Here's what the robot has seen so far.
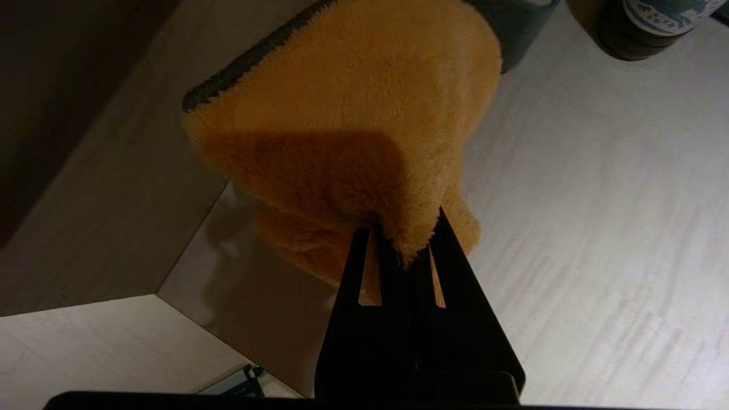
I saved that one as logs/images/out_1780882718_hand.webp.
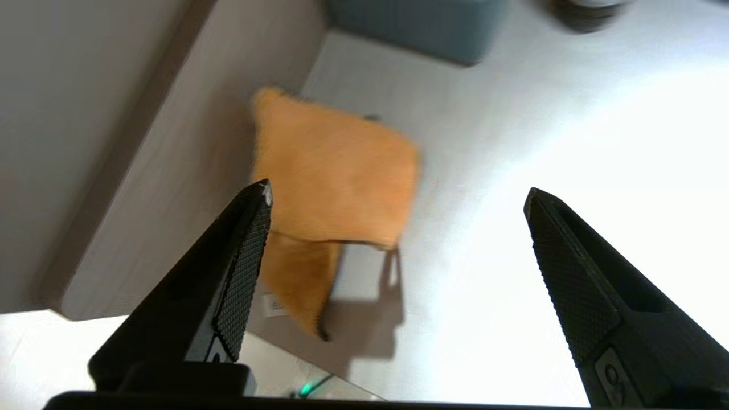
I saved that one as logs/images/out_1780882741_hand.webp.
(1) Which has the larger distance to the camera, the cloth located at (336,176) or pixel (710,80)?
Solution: Pixel (710,80)
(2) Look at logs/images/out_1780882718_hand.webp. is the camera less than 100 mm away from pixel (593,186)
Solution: No
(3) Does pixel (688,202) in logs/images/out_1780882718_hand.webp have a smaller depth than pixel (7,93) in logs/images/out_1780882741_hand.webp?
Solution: No
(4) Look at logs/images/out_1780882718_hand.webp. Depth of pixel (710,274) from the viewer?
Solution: About 298 mm
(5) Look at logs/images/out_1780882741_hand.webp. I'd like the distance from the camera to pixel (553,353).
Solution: About 308 mm
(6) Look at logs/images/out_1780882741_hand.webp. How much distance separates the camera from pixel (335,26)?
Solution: About 386 mm
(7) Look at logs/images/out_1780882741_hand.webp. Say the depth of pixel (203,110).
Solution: About 265 mm
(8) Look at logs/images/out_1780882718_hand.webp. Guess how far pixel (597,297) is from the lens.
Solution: About 298 mm
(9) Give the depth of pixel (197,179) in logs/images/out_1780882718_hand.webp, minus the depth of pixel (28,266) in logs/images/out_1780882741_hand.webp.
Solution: 81 mm
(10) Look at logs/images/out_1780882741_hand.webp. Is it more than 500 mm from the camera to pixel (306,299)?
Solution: No
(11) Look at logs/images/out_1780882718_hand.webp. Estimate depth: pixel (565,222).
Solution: About 308 mm
